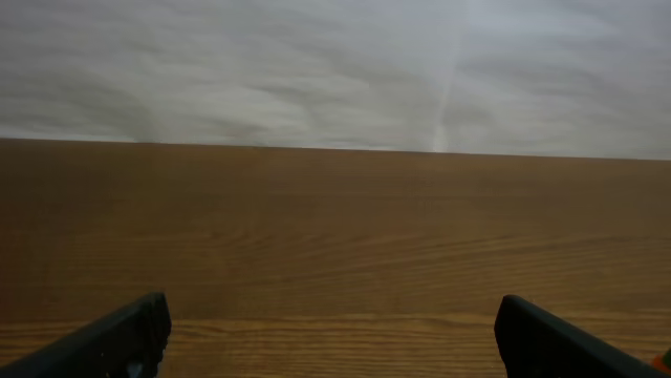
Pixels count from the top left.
> What is the distance between the camera and pixel (584,145) in cm? Leave out the unit.
67.9
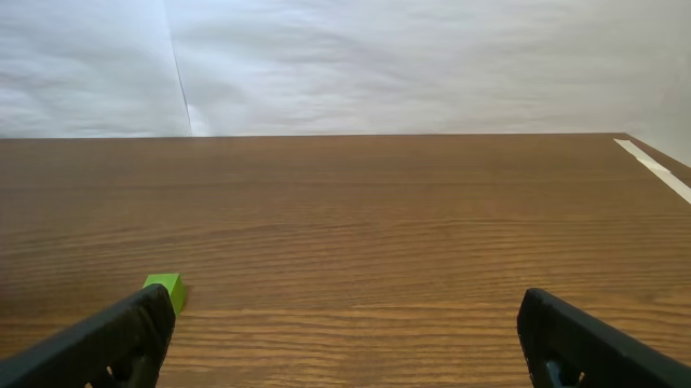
> What is the distance between the camera and pixel (561,198) in cm? Leave out the unit.
46.1
